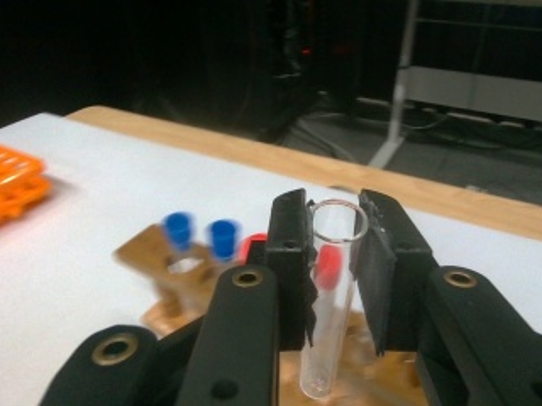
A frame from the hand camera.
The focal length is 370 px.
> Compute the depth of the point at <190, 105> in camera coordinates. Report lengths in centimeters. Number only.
169.8
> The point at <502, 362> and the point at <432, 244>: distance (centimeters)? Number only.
32.9
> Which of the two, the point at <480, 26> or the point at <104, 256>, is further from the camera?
point at <480, 26>
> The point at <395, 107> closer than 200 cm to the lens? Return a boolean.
True
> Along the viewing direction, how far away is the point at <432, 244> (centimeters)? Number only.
35.1
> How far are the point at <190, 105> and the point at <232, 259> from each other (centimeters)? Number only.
160.6
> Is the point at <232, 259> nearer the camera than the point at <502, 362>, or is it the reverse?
point at <502, 362>
